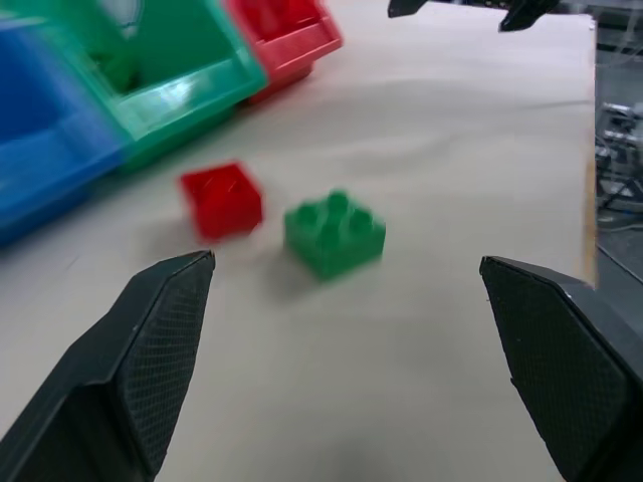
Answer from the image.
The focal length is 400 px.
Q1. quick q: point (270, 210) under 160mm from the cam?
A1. no

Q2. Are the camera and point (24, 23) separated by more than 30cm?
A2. no

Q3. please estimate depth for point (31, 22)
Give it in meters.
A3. That's 0.176m.

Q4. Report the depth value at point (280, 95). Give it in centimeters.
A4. Close to 32.5cm.

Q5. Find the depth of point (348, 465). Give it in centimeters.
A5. Somewhere near 10.2cm.

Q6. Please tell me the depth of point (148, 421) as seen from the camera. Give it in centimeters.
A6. Roughly 6.4cm.

